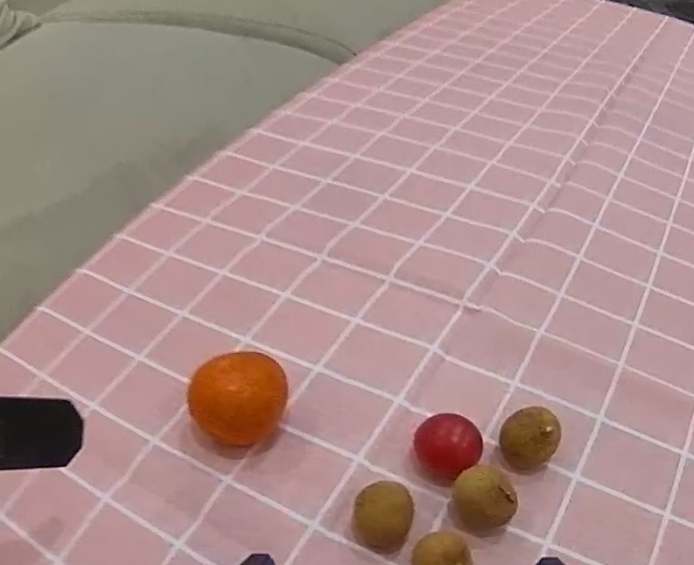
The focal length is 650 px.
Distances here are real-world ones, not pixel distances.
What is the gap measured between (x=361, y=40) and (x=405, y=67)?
14.2 cm

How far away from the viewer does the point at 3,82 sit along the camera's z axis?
70.0 centimetres

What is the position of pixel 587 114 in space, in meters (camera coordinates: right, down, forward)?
(0.206, -0.156, 0.543)

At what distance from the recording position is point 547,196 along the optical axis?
0.448 m

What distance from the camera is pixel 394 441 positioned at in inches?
11.75

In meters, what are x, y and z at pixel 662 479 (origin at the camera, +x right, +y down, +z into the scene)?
(0.147, 0.088, 0.272)

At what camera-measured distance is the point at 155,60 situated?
2.302 feet

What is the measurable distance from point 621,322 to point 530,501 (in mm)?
134

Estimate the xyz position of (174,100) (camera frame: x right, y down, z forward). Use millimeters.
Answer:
(-171, -186, 625)

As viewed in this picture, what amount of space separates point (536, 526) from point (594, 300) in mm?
155

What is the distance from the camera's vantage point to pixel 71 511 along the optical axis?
27.9 centimetres

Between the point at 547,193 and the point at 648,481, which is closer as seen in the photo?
the point at 648,481

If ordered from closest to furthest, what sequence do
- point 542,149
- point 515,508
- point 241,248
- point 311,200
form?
point 515,508 < point 241,248 < point 311,200 < point 542,149

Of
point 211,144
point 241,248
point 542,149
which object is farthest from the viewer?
point 211,144

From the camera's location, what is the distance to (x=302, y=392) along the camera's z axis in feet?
1.064

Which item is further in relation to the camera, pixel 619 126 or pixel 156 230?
pixel 619 126

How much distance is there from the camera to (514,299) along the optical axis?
0.366 meters

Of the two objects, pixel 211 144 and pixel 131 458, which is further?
pixel 211 144

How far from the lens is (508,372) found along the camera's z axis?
0.325 m

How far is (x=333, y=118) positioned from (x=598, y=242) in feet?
0.820

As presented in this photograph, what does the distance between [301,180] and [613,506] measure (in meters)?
0.314

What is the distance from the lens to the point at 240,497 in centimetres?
28.0

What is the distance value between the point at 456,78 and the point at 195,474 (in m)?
0.459
